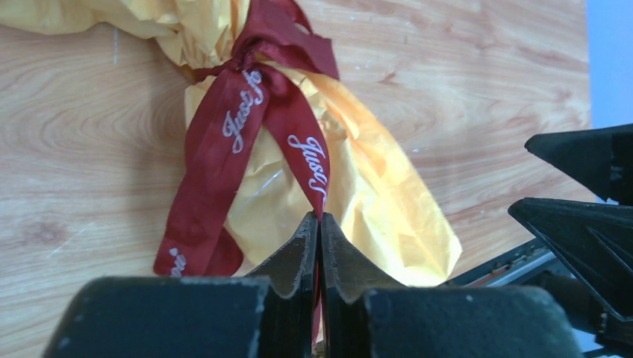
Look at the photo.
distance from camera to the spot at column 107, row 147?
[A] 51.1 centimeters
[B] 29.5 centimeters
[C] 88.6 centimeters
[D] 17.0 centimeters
[D]
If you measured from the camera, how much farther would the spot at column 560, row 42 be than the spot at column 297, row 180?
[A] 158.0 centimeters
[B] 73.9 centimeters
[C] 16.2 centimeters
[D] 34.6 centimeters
[D]
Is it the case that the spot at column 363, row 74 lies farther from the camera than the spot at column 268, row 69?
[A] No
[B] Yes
[B]
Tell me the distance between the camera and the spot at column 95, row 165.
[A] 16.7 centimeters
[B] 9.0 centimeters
[A]
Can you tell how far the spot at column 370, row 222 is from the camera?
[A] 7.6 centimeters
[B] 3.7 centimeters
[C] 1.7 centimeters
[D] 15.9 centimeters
[D]
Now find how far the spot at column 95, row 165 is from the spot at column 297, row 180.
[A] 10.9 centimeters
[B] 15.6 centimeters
[A]
